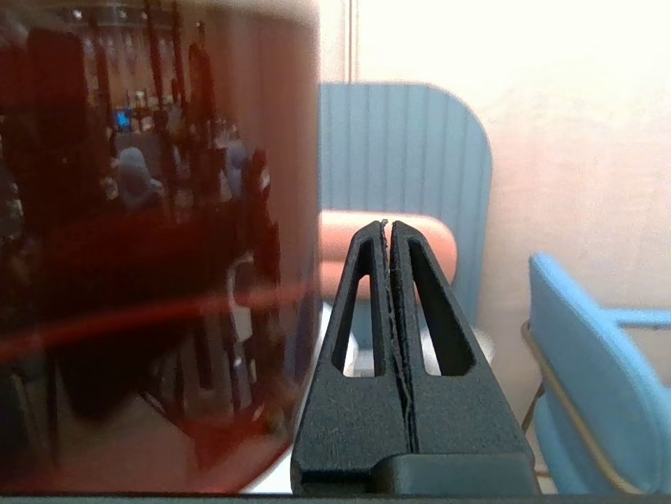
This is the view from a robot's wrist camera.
### Work out how far the spot at column 514, row 116 is from the camera's viewpoint. Give it in mm. Reply in plain English.
It's 1058 millimeters away.

### Estimate how far the spot at column 327, row 33 lies from the spot at column 498, row 91 in the physical scene. Give it in mm. Reply in plain English.
Approximately 421 millimeters.

### What is the distance between the camera and the spot at column 617, row 94? Give it in mm. Reply in plain English.
Close to 1001 millimeters.

### Checking: how far is the spot at column 498, row 91 from my camera right now? Give it in mm. Reply in plain English.
Its depth is about 1049 millimeters.

### Report the depth value at the spot at column 364, row 182. Give it in mm. Reply in plain English.
That's 1155 millimeters.

### What depth would a depth sensor at the camera report for the spot at column 327, row 33? Give it in mm. Reply in plain English.
The spot at column 327, row 33 sits about 1082 millimeters away.

